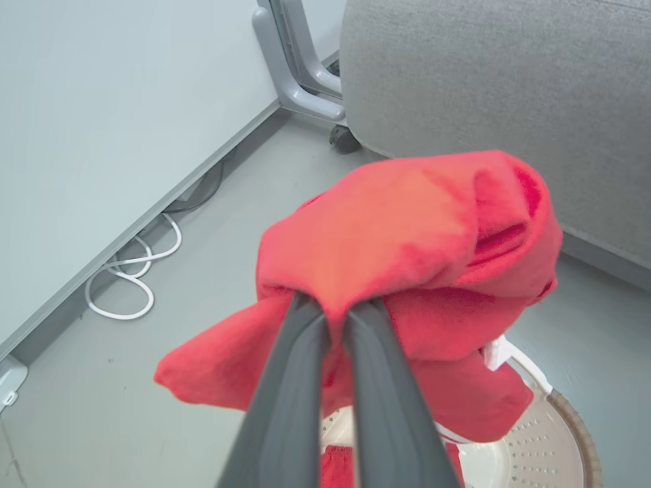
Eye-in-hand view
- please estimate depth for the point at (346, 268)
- 3.2 inches
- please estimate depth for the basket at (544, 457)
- 10.8 inches
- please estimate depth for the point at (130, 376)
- 20.4 inches
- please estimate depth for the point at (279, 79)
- 26.0 inches
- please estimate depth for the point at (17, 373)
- 21.5 inches
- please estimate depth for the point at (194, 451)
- 17.5 inches
